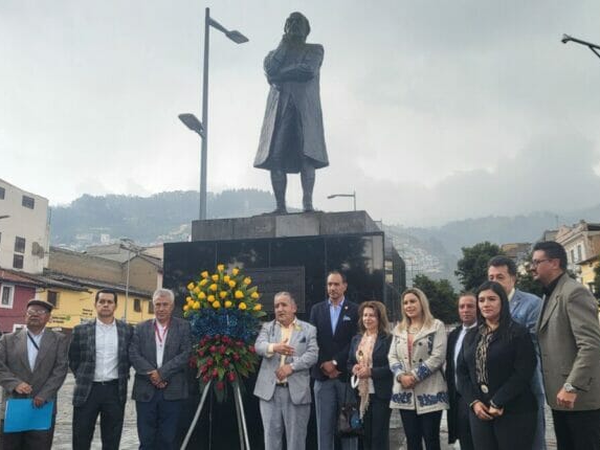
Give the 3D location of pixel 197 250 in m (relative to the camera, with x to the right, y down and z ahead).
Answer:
(-1.39, 0.35, 7.94)

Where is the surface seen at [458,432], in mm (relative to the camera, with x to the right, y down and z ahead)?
(1360, 1788, 4933)

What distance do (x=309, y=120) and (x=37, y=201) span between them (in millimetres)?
54667

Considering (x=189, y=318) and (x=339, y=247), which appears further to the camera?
(x=339, y=247)

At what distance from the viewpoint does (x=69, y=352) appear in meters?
5.54

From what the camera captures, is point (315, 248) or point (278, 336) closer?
point (278, 336)

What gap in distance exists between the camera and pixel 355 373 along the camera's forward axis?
207 inches

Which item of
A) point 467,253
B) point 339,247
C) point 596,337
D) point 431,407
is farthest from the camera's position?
point 467,253

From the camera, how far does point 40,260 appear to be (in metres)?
55.1

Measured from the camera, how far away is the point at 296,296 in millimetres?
7338

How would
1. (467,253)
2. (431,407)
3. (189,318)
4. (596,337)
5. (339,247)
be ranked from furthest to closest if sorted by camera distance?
1. (467,253)
2. (339,247)
3. (189,318)
4. (431,407)
5. (596,337)

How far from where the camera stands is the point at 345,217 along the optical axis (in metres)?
7.81

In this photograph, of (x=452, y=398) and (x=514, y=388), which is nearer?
(x=514, y=388)

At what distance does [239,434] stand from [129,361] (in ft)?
4.66

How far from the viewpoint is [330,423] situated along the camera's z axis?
556 centimetres

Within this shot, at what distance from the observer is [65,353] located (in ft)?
17.7

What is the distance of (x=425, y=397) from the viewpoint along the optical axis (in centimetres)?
492

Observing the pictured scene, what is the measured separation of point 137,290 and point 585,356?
2181 inches

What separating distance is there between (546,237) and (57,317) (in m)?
46.6

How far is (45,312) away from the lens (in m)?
5.38

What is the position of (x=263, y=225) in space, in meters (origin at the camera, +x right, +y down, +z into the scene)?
(-0.51, 0.01, 8.09)

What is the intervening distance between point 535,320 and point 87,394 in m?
4.01

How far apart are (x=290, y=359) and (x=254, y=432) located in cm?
123
